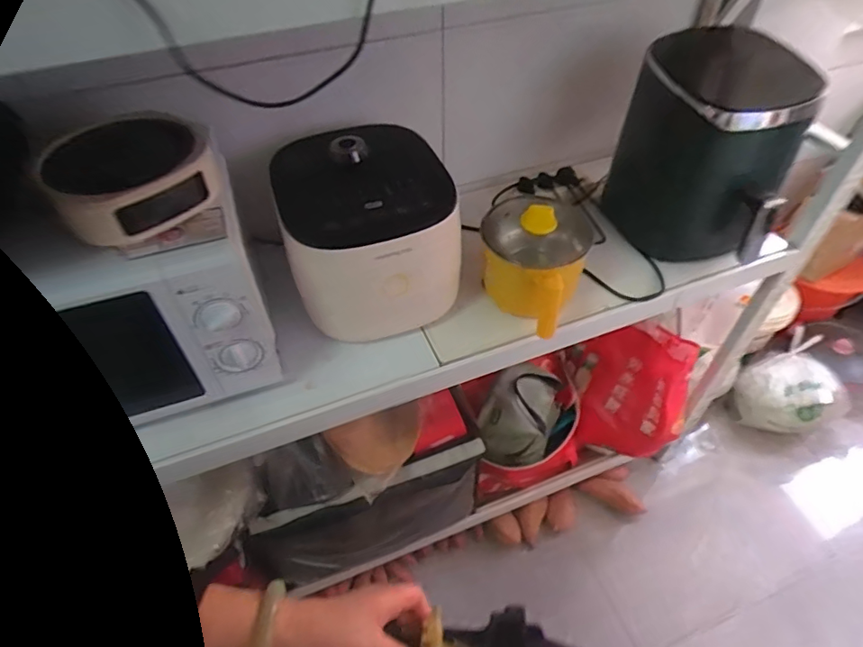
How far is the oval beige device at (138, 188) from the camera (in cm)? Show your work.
Edge pixels: (52, 206), (211, 140)
Real size ≈ 20.0 cm
Apparent size = √((211 - 52)² + (206 - 140)²) = 172 px
Focal length ≈ 520 px
Depth = focal length × real size / apparent size = 520 × 20.0 / 172 = 60.5 cm
